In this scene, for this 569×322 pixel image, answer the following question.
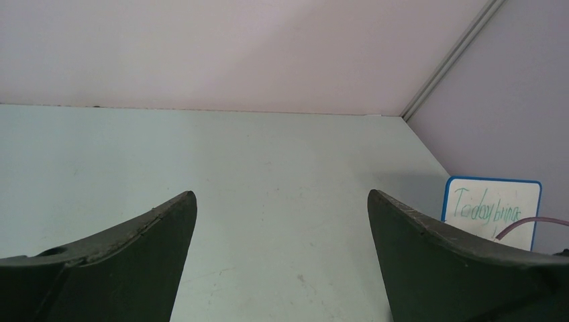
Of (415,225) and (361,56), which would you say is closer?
(415,225)

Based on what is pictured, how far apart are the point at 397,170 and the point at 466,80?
14.11 inches

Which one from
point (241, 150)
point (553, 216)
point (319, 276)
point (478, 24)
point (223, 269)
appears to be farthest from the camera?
point (478, 24)

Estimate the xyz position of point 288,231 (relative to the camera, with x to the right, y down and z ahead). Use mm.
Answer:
(3, 132, 549)

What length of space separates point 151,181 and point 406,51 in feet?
2.40

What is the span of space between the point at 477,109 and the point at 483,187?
36.6 cm

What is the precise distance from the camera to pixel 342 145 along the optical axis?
2.587 feet

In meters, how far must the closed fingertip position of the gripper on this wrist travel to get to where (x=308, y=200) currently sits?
0.47

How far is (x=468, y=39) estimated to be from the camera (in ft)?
2.73

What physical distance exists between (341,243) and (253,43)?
0.46 m

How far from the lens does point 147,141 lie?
0.58 meters

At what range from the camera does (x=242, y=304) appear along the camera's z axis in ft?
1.43

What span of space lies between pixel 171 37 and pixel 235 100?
0.21 metres

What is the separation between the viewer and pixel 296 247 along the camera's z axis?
0.53 meters

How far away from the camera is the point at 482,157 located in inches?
32.78

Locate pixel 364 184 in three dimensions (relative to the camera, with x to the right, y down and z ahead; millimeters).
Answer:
(192, 56, 714)

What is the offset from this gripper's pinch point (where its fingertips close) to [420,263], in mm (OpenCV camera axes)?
(45, 15, -58)

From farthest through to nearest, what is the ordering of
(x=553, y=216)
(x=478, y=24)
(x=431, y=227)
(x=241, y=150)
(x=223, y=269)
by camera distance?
(x=478, y=24) → (x=553, y=216) → (x=241, y=150) → (x=223, y=269) → (x=431, y=227)

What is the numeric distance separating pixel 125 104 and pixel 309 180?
0.43 metres

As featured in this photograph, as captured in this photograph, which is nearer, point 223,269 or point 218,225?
point 223,269

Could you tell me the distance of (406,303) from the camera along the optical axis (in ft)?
0.34

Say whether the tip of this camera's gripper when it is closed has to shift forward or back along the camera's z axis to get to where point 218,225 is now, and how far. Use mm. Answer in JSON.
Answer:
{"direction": "forward", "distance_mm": 359}

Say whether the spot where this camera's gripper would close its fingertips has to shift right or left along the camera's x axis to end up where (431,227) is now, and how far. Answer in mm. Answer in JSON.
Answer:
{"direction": "right", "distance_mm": 50}

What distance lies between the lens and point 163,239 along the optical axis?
107 millimetres

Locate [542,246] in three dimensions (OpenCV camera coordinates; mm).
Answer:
(650, 216, 725)

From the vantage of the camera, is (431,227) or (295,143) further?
(295,143)

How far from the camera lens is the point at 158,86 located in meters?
0.61
